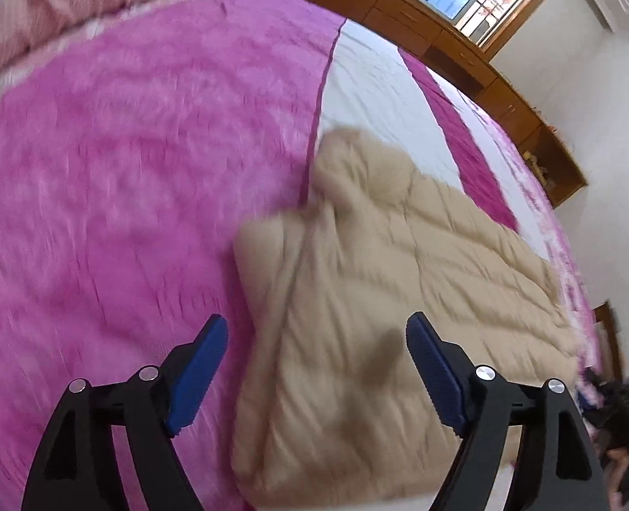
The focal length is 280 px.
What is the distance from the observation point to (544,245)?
54.0 centimetres

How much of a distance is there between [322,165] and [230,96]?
0.182 meters

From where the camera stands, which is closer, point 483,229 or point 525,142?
point 483,229

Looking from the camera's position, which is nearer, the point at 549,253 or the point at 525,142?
the point at 549,253

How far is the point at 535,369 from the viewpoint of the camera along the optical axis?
0.161m

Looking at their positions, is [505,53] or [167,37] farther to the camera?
[505,53]

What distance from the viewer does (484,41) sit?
161.1 centimetres

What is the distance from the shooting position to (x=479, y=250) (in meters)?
0.211

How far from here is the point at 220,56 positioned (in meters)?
0.304

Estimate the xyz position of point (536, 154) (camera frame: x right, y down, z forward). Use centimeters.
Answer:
(185.0, -82.5, 162.0)

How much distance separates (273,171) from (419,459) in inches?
9.68

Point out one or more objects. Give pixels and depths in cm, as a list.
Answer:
- wooden cabinet (474,54): 143.3 cm
- beige quilted puffer jacket (390,295): 14.6 cm
- bed cover (96,206): 15.0 cm

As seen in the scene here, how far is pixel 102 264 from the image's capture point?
0.137 m

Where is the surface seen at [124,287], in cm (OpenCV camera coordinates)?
(-11.6, 2.0, 13.8)

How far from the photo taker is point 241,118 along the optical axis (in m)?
0.259

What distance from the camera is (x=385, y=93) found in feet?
1.569

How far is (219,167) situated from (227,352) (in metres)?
0.152

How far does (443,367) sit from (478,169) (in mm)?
589
